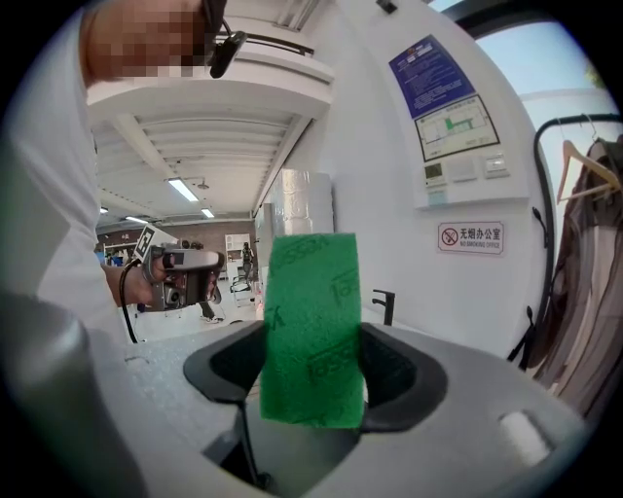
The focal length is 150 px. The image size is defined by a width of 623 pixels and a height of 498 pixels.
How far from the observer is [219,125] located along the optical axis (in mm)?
1276

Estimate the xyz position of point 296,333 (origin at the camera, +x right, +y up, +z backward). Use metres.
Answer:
(-0.010, -0.053, -0.085)

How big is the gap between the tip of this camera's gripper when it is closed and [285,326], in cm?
2.1

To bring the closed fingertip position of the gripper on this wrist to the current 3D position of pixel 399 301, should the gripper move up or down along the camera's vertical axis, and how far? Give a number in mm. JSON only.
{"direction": "down", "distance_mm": 213}

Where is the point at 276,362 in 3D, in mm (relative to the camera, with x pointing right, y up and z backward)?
(-23, -71, -78)

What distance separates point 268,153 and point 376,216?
217.1 centimetres

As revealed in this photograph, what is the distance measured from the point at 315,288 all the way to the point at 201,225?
5.67 metres

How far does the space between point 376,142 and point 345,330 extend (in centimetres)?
95.6

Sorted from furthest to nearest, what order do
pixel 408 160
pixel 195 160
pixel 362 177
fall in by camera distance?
pixel 195 160
pixel 362 177
pixel 408 160

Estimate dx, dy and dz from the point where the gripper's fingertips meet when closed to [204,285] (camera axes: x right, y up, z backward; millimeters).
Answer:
(-186, -12, -119)

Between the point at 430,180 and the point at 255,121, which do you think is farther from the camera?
the point at 255,121

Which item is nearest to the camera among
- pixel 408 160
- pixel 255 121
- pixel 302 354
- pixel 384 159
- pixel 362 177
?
pixel 302 354

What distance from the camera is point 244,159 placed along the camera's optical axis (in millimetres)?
2108

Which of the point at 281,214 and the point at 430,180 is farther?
the point at 281,214

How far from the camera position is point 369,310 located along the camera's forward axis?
2.666ft

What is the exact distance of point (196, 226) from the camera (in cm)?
418.5

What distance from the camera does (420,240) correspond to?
1.879 ft

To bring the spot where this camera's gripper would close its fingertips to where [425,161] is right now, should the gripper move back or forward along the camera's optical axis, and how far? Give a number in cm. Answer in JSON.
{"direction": "forward", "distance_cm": 35.1}

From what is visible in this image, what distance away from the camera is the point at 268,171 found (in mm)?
2595

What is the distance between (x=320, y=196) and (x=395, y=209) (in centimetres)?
53.3

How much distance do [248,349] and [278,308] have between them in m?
0.03

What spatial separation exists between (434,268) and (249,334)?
0.71 metres

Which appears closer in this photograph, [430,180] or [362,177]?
[430,180]

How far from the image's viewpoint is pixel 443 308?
18.44 inches

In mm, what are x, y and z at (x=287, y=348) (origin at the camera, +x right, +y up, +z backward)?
(-16, -62, -81)

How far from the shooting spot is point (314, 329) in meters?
0.08

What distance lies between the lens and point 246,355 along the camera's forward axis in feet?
0.21
